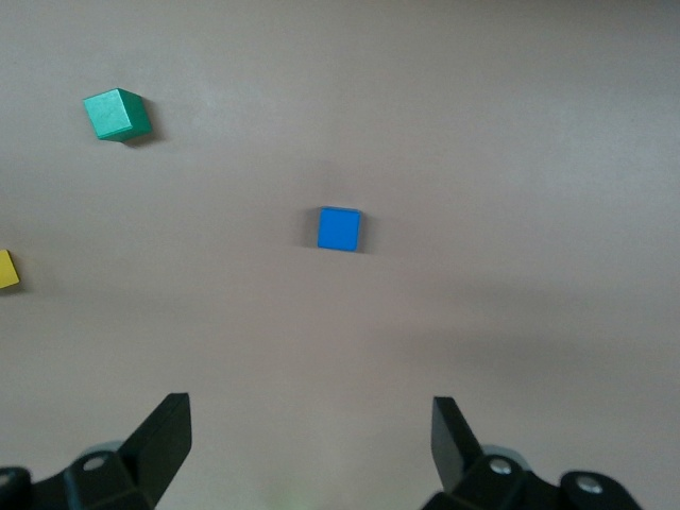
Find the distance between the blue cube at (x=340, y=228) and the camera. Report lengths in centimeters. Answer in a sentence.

The blue cube at (x=340, y=228) sits about 51.1 centimeters away.

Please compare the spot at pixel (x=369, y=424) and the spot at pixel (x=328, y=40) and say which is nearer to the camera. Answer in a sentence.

The spot at pixel (x=328, y=40) is closer.

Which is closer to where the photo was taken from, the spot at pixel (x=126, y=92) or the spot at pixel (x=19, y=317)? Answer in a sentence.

The spot at pixel (x=126, y=92) is closer.

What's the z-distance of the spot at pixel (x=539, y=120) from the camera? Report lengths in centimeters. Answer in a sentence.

I'd estimate 52.7 centimeters.

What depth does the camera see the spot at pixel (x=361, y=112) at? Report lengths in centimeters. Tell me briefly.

53.2 centimeters.

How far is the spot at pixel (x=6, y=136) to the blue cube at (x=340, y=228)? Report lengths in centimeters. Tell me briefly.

~47.4 centimeters

